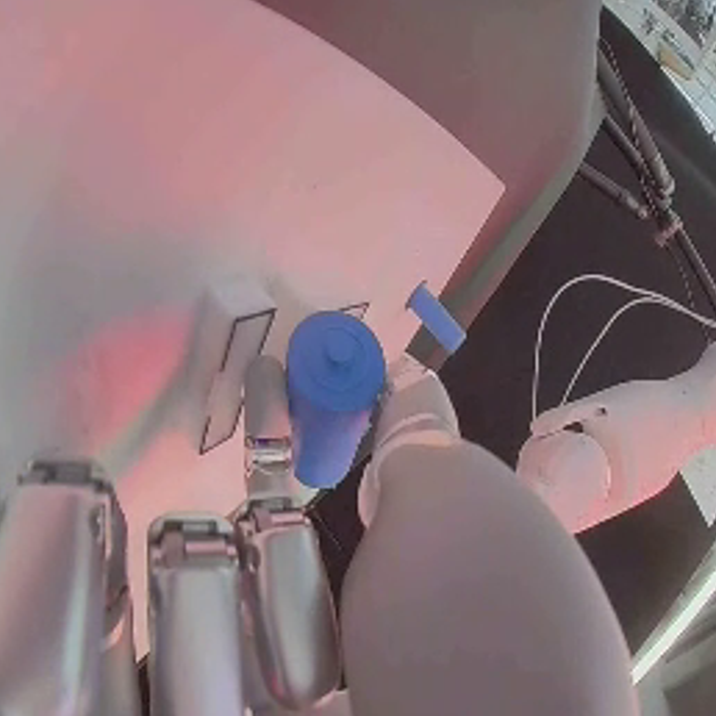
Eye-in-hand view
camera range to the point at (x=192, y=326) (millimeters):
110
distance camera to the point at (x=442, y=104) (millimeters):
152
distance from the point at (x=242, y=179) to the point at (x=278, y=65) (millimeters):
25
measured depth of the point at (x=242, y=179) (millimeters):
95
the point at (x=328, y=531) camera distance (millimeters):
1035
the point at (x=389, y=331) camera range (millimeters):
276
